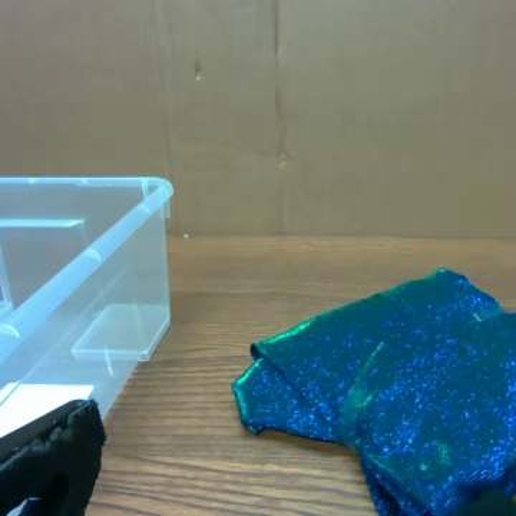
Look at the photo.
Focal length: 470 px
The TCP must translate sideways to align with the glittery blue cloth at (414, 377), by 7.0 centimeters to the right.
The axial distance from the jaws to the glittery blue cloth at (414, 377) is 20.0 centimeters.
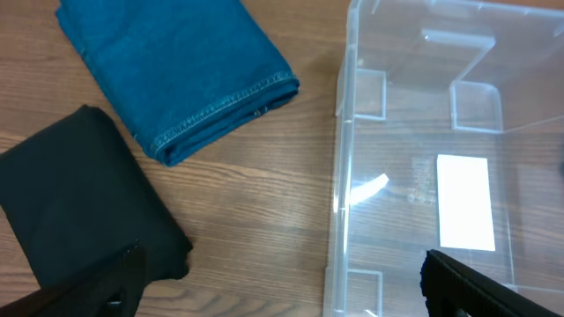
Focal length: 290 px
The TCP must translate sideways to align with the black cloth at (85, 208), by 22.2 centimeters to the left.
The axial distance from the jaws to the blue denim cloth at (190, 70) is 29.1 centimeters.
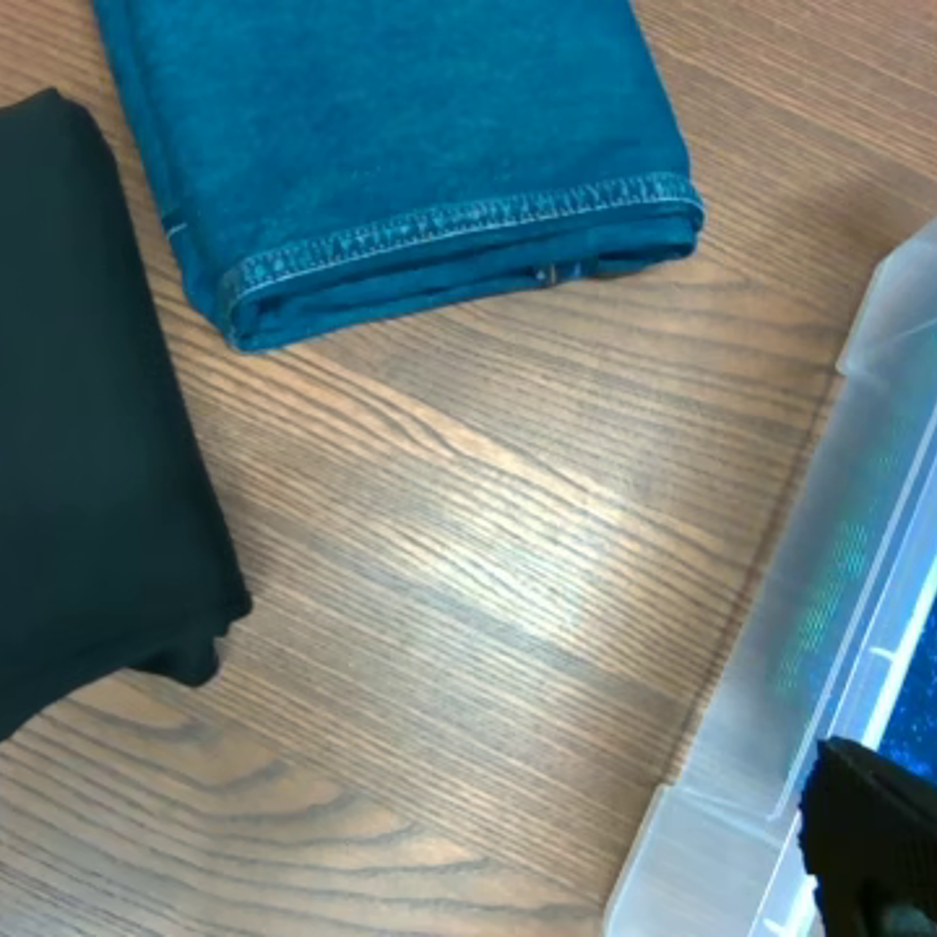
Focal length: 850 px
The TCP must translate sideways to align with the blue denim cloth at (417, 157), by 0.9 centimeters to the right.
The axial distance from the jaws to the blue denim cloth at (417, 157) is 27.4 centimeters.
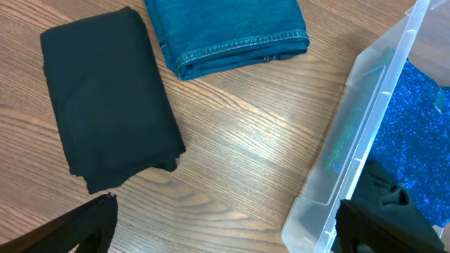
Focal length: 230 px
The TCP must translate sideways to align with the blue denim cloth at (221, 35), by 0.7 centimeters to the left.
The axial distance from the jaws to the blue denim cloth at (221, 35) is 26.4 centimeters.
